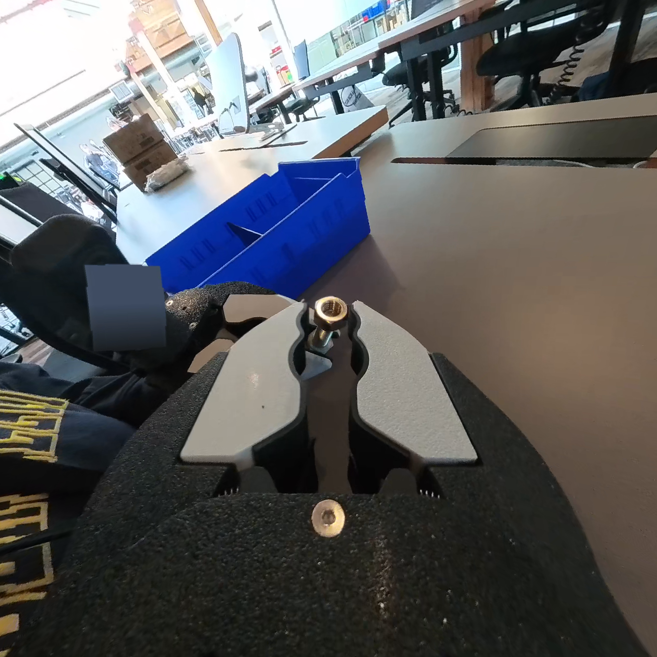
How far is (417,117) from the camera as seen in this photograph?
222.1 cm

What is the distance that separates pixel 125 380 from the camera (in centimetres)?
28.8

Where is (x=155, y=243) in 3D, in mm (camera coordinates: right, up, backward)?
(-456, 224, -726)

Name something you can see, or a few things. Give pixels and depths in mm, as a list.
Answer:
- dark sleeve (35, 444): 176 mm
- blue bin (312, 242): 348 mm
- nut (330, 309): 144 mm

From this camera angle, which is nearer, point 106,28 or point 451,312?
point 451,312

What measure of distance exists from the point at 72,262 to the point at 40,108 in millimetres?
6569

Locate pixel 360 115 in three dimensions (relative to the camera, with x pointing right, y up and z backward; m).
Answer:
(0.083, 0.547, -0.706)

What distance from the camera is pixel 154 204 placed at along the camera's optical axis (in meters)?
1.117

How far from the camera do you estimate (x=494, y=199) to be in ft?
1.142

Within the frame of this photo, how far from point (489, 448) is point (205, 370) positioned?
0.262 feet

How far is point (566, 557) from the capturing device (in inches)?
1.83

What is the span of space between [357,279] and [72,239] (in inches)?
10.64

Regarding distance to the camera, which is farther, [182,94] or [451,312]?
[182,94]

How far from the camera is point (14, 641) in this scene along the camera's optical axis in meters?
0.106

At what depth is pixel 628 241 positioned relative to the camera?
0.784ft

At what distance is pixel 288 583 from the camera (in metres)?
0.041

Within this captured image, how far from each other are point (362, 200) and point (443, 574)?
0.390 meters

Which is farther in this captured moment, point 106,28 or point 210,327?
point 106,28
